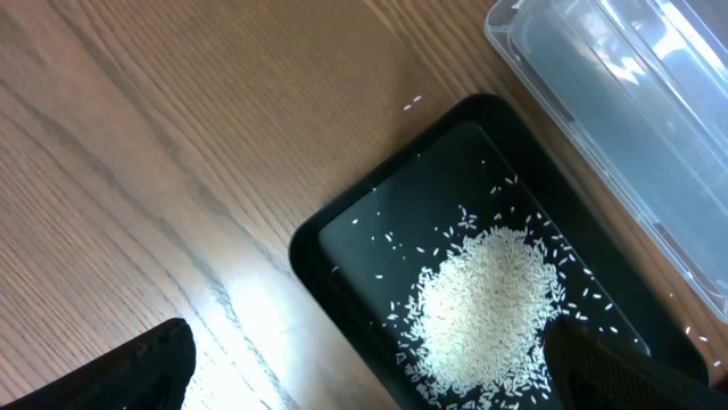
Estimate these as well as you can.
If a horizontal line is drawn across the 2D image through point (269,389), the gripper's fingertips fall above it.
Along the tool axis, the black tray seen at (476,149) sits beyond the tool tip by 0.209 m.
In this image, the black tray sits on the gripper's right.
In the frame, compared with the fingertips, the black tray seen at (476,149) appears higher.
